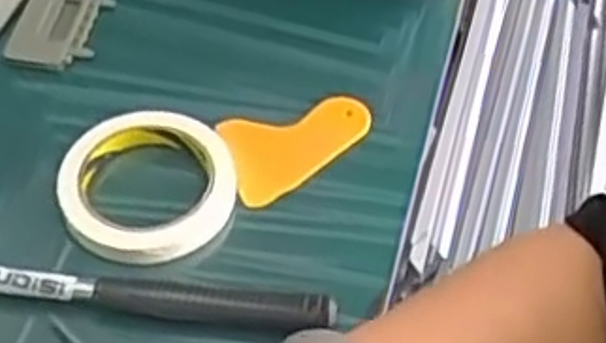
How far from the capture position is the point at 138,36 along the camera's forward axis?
84.9cm

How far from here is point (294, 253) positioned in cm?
105.7

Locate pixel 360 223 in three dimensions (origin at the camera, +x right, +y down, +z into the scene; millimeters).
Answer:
(56, 50, 1025)

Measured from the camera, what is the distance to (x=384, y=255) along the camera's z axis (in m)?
1.05

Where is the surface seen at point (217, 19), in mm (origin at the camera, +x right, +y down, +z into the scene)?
(-67, -118, 819)

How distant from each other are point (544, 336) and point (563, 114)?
1.830ft

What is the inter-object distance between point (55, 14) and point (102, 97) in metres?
0.18

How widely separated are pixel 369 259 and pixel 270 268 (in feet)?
0.35

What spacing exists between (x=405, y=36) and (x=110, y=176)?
259 millimetres

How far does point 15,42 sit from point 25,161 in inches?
10.63

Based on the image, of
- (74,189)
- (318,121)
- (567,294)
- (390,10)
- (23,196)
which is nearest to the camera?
(567,294)

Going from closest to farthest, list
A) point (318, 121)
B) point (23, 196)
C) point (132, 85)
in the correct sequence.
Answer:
point (318, 121), point (132, 85), point (23, 196)

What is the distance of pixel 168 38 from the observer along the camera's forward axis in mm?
845

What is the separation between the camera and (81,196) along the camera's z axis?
628 millimetres

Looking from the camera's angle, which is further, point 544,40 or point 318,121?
point 544,40

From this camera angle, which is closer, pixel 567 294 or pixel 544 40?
pixel 567 294

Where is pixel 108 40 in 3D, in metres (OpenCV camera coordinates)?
(-0.158, -0.106, 0.857)

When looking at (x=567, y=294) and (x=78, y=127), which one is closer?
(x=567, y=294)

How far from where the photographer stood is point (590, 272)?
1.338 ft

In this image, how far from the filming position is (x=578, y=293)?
0.40m

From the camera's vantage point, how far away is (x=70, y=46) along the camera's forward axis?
72.5cm

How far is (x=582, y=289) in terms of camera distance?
402 mm

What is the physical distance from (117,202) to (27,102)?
31.0cm
